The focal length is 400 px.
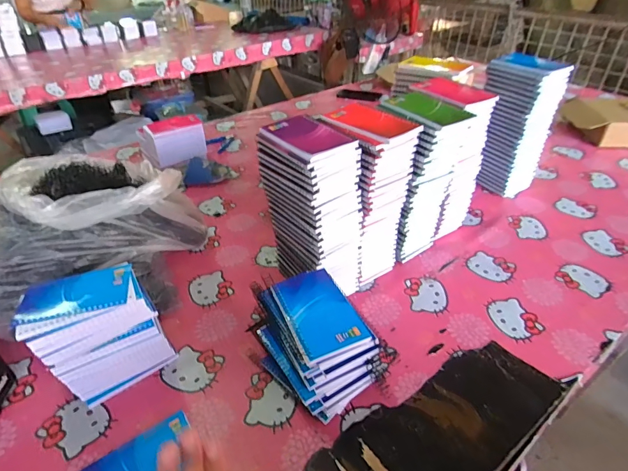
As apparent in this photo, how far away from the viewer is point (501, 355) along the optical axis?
615 millimetres

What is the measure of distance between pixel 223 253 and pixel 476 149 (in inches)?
20.63

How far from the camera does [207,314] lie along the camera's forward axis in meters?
0.681

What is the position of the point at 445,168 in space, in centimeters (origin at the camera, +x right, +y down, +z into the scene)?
(22.0, -11.4, 67.5)

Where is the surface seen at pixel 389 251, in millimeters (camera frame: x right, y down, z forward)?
(139, 30, 735)

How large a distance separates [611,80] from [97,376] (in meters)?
2.095

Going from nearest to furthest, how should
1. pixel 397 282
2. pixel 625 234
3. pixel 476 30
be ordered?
1. pixel 397 282
2. pixel 625 234
3. pixel 476 30

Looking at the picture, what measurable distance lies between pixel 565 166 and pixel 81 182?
1232mm

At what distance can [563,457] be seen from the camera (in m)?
1.404

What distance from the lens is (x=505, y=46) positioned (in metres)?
1.879

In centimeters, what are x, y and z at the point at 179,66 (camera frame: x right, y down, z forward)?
(-75.8, -95.3, 222.8)

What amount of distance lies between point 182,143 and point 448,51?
5.755 feet

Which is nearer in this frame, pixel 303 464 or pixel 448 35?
pixel 303 464

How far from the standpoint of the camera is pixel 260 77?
8.686 feet

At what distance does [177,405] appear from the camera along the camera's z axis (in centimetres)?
54.8

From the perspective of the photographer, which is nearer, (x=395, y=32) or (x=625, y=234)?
(x=625, y=234)

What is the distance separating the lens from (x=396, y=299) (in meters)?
0.707

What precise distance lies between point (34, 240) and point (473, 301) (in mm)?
705

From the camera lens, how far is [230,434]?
0.519m

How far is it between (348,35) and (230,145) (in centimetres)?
171.7

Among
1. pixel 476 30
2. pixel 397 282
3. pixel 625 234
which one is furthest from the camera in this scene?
pixel 476 30

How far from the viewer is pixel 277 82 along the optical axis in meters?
2.783

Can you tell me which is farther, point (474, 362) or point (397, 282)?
point (397, 282)
